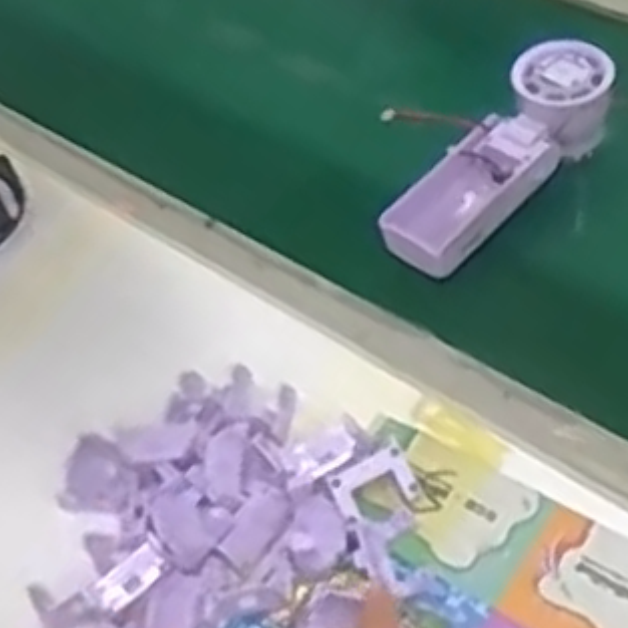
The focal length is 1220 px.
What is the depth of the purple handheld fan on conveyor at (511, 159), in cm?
69.8
